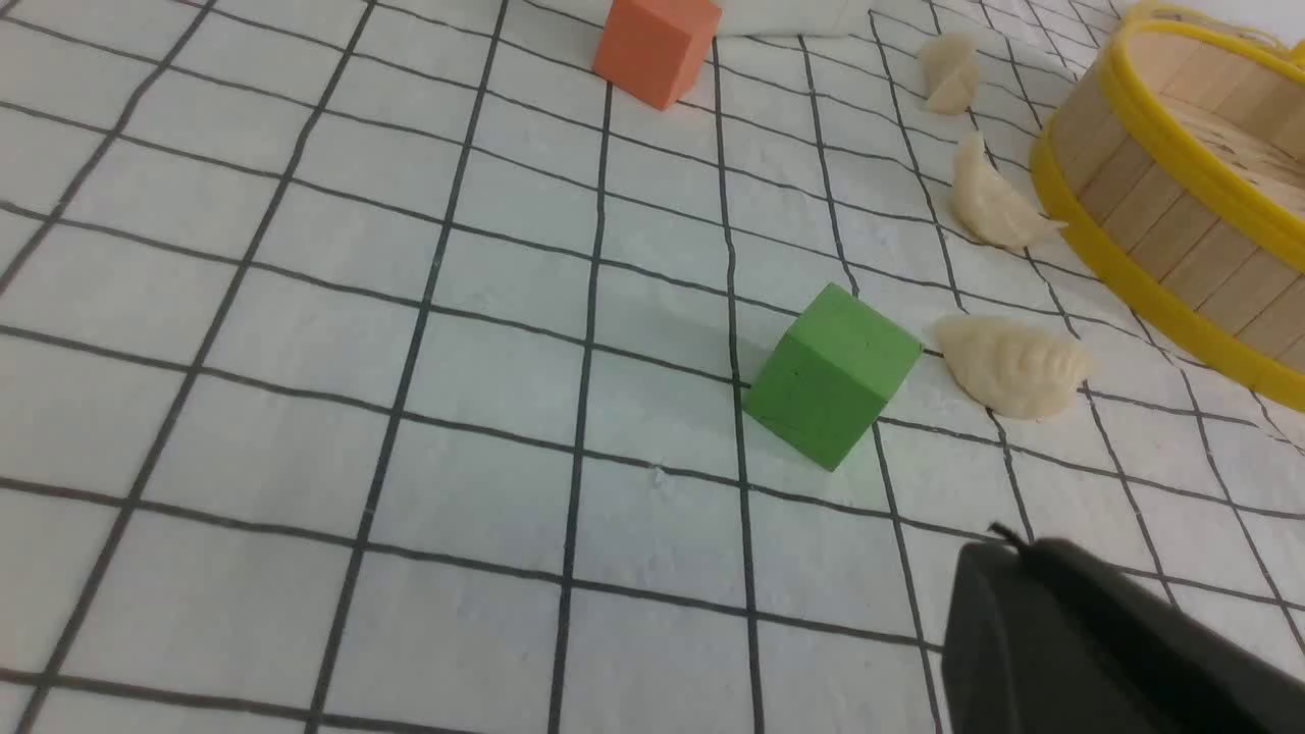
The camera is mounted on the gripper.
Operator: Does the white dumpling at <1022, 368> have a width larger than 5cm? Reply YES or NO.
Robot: NO
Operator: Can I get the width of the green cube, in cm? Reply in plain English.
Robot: Approximately 3.5cm.
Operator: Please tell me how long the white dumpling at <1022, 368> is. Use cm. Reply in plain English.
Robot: Roughly 4.8cm at its longest.
